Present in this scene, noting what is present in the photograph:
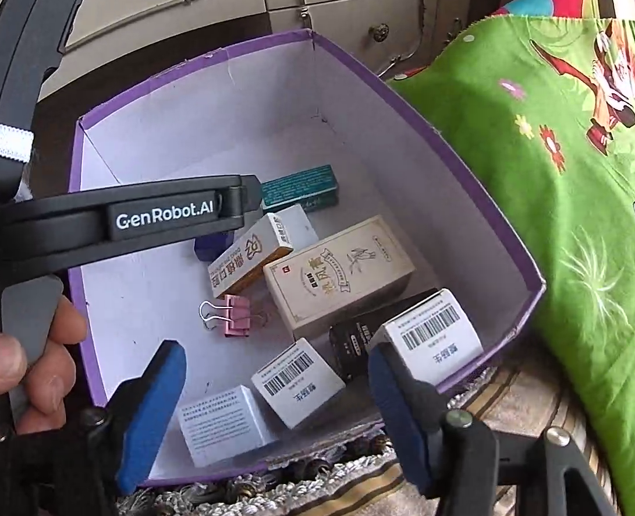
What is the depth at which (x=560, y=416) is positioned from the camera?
0.15m

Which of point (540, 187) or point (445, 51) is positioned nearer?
point (540, 187)

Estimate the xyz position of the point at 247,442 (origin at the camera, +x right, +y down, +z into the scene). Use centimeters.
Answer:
(-3.4, 9.4, 16.2)

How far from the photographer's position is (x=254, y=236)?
0.26m

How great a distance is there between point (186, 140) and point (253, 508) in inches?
12.98

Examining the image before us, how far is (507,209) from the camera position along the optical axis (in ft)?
0.62

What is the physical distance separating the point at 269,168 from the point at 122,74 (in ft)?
0.72

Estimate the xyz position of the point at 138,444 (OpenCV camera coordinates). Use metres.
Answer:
(-0.041, 0.045, 0.070)

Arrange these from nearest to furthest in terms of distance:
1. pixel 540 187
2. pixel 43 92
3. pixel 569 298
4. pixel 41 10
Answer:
pixel 41 10 < pixel 569 298 < pixel 540 187 < pixel 43 92

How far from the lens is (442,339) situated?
161 millimetres

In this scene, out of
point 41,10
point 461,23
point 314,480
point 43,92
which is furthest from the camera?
point 461,23

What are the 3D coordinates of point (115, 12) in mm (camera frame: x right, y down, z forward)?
(-204, -260, 265)

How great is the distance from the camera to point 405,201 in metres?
0.29

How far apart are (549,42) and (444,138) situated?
0.19 meters

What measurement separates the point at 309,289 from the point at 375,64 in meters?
0.38

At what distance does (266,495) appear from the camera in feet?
0.39

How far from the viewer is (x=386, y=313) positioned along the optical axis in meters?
0.24

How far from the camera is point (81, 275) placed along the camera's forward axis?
0.19 meters

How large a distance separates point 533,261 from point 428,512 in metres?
0.14

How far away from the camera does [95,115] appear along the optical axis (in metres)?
0.25

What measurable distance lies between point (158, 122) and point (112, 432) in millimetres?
309

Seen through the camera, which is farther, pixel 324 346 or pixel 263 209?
pixel 263 209

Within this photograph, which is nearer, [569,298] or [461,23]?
[569,298]
